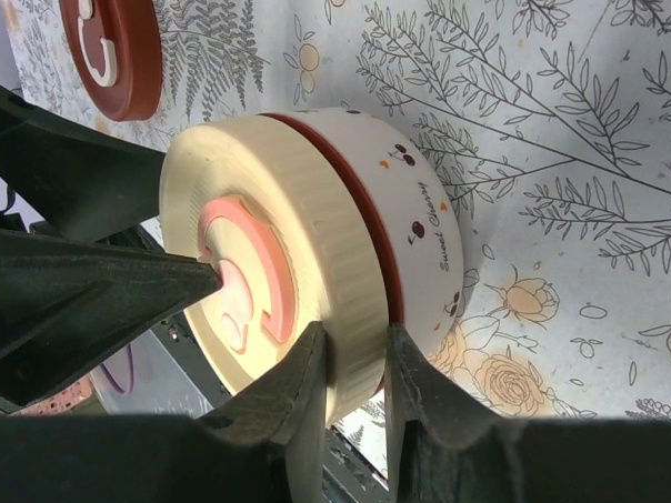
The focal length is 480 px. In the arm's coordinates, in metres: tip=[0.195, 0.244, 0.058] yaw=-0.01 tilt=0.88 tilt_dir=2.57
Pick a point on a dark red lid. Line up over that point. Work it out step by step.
Dark red lid: at (118, 27)
Going straight down, the gripper lands at: (459, 276)
Offset right in the image: about -0.242 m
Offset up in the image: about 0.091 m
Image right, in the arm's axes = (cos(yaw), sin(yaw)) = (cos(-0.01), sin(-0.01)) = (1.000, -0.010)
Image up, in the arm's axes = (-sin(yaw), cos(yaw)) = (0.010, 1.000)
Move = offset right * image right + offset up * image up = -0.242 * (1.000, -0.010) + 0.091 * (0.010, 1.000) = (-0.241, 0.093) m
New position = tip + move = (0.195, 0.244) + (-0.241, 0.093) = (-0.046, 0.337) m
Length of the move = sqrt((-0.241)^2 + 0.093^2) = 0.258 m
Lined up to begin with (within 0.02 m)? 0.258 >= 0.02, so no
